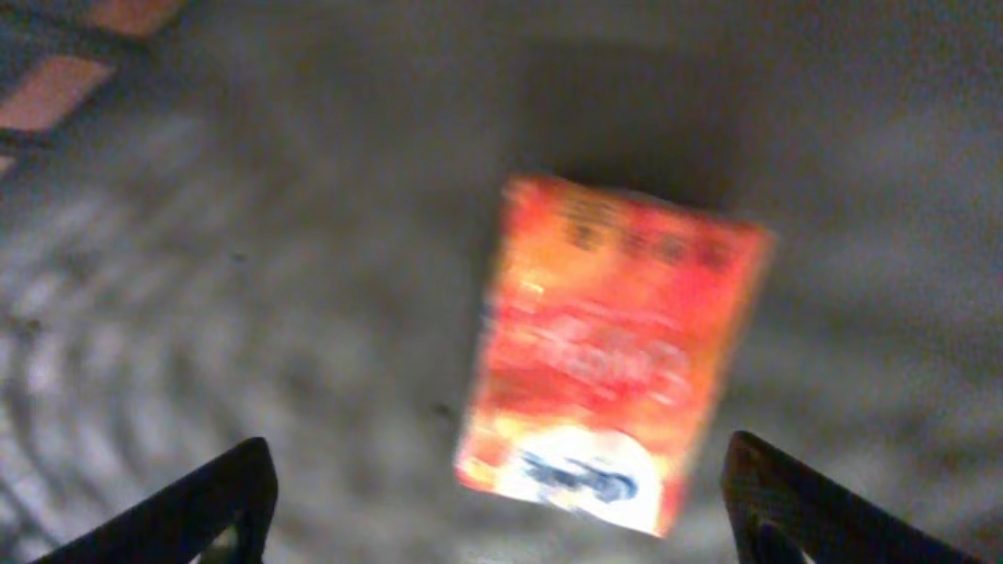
is the snack bag thinner than 0.03 m across
Format: JSON -> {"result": false}
